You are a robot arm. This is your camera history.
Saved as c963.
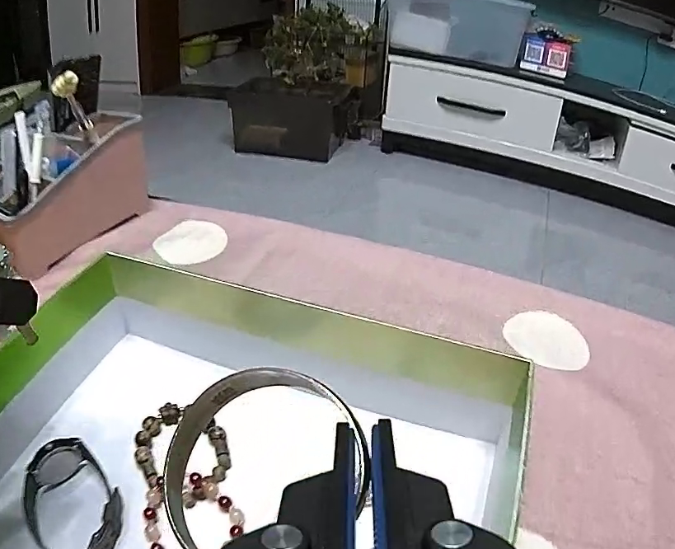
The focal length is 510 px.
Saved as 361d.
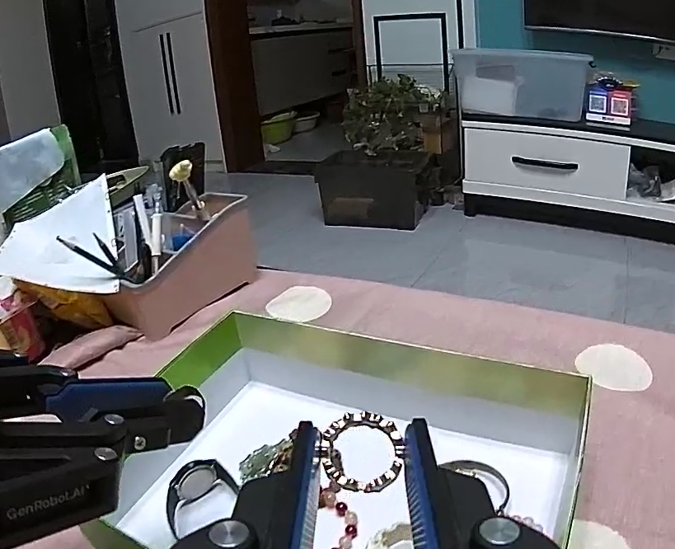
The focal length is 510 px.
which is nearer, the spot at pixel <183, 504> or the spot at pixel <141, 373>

Should be the spot at pixel <183, 504>.

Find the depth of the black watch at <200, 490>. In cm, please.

The depth is 32 centimetres.

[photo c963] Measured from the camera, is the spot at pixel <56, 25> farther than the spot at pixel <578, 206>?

Yes

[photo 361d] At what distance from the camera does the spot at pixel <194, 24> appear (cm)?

The spot at pixel <194, 24> sits about 249 centimetres away.

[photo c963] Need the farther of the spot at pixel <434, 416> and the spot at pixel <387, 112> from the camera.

The spot at pixel <387, 112> is the farther one.

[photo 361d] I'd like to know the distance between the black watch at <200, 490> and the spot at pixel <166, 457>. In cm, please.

It comes to 4 centimetres.

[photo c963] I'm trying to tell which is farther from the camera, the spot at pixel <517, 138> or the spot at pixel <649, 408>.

The spot at pixel <517, 138> is further away.

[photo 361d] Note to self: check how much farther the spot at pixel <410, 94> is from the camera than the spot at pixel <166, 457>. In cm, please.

156 centimetres.

